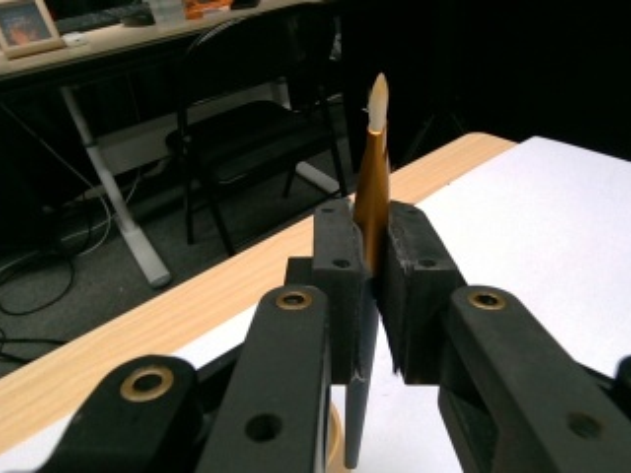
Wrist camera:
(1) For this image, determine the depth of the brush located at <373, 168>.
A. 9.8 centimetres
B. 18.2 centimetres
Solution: A.
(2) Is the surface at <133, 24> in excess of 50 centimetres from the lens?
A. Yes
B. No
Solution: A.
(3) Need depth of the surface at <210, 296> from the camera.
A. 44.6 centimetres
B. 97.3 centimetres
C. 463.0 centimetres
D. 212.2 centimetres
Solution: A.
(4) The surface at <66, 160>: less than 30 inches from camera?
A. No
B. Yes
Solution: A.
